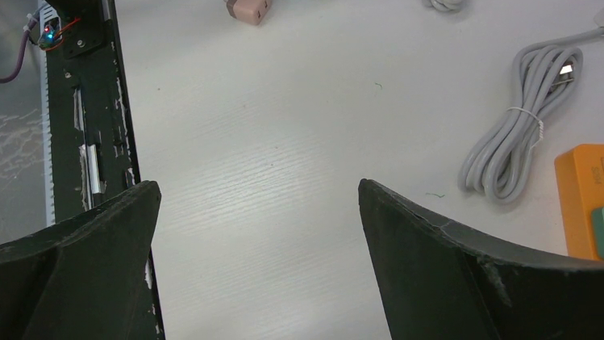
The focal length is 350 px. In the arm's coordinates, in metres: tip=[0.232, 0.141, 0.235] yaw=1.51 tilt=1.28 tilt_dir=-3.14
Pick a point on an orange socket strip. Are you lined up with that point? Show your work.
Orange socket strip: pixel (579, 164)
Spot straight below the gripper: (307, 245)
Error right in the image ≈ 0.240 m
Error up in the image ≈ 0.058 m
Image right, in the arm's axes = (cos(yaw), sin(yaw)) = (cos(1.51), sin(1.51)) = (0.061, 0.998)
Image up, in the arm's axes = (-sin(yaw), cos(yaw)) = (-0.998, 0.061)
Move = error right · image right + error up · image up = 0.240 · (0.061, 0.998) + 0.058 · (-0.998, 0.061) = (-0.043, 0.243) m
Goal = tip + move = (0.232, 0.141) + (-0.043, 0.243) = (0.189, 0.384) m
Distance to move = √((-0.043)² + 0.243²) = 0.247 m
Lined up (within 0.02 m)? 0.247 ≥ 0.02, so no
